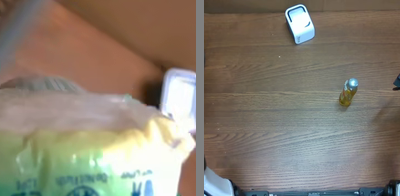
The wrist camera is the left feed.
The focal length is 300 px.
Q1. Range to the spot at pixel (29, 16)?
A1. 26.6 centimeters

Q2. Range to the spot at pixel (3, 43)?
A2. 24.6 centimeters

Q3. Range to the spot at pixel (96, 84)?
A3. 62.3 centimeters

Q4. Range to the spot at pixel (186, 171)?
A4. 68.3 centimeters

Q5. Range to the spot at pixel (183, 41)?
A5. 63.1 centimeters

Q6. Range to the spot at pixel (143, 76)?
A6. 69.2 centimeters

